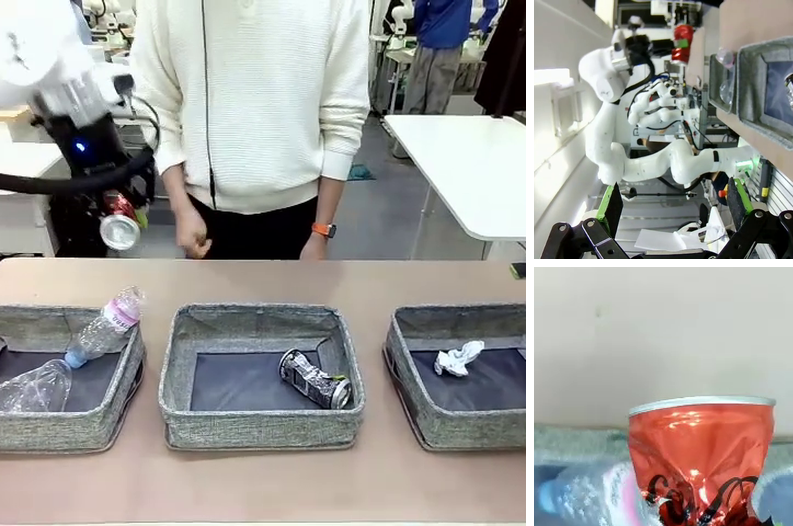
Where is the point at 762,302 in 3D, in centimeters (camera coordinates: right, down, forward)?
(9.3, -9.3, 36.7)

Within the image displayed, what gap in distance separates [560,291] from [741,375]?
0.191 meters

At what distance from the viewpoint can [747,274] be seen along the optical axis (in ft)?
1.191

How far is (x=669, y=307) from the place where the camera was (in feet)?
1.194

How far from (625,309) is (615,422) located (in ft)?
0.349

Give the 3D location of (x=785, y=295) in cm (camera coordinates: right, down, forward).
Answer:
(11.6, -10.1, 36.7)

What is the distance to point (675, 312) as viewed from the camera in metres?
0.365

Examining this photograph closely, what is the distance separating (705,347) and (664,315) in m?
0.049

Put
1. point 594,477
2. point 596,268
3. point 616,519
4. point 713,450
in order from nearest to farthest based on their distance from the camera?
1. point 713,450
2. point 616,519
3. point 594,477
4. point 596,268

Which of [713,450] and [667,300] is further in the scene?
[667,300]

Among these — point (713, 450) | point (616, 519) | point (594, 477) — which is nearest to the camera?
point (713, 450)

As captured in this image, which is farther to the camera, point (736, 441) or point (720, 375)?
point (720, 375)

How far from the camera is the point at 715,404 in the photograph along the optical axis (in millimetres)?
133

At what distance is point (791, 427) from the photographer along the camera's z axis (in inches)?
15.08

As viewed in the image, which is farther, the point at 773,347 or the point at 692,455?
the point at 773,347

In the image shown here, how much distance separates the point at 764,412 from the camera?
13.8cm

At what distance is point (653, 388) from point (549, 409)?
0.334ft

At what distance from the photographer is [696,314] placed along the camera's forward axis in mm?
366

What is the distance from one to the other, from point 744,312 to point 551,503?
25.6cm

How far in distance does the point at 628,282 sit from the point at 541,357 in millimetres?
107

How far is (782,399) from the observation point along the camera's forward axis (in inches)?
14.94

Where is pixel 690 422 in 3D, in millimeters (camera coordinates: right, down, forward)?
(9, 9, 132)

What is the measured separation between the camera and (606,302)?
0.361 m
